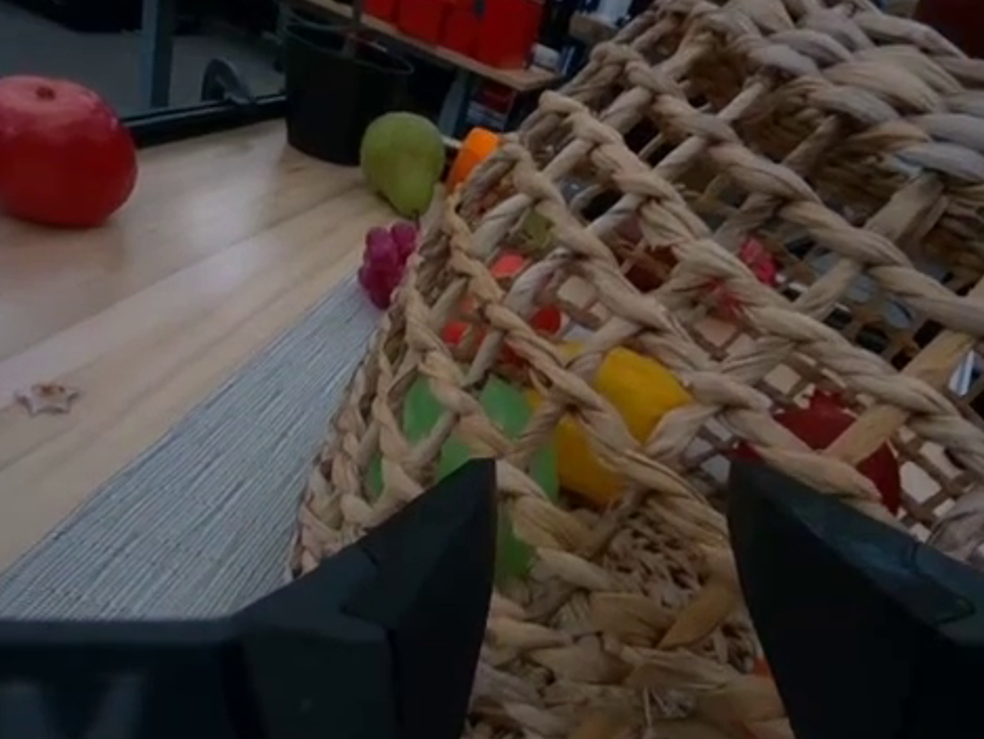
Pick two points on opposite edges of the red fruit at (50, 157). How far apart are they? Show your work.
Actual size ~ 8.3 cm
Endpoints: (41, 223), (61, 80)
Size in pixels = sqrt((61 - 41)**2 + (223 - 80)**2) = 144 px
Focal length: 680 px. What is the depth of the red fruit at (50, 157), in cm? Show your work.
Distance from the camera = focal length * actual size / size in pixels = 680 * 8.3 / 144 = 39.2 cm
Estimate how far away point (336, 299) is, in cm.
44.6
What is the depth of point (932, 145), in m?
0.130
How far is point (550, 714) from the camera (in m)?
0.136
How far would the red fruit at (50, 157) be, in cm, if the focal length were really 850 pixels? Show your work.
Distance from the camera = focal length * actual size / size in pixels = 850 * 8.3 / 144 = 49.0 cm
